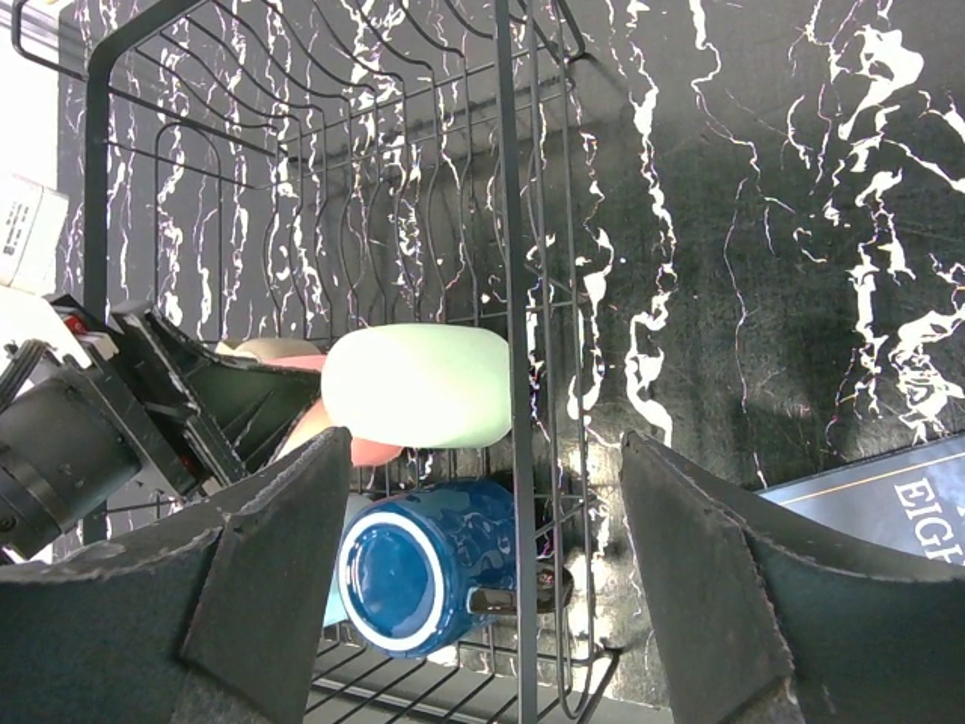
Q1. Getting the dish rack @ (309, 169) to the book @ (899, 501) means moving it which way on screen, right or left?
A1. Right

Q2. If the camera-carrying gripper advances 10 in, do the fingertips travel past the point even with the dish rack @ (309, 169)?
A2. No

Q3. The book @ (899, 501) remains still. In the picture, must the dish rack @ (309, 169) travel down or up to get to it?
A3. Down

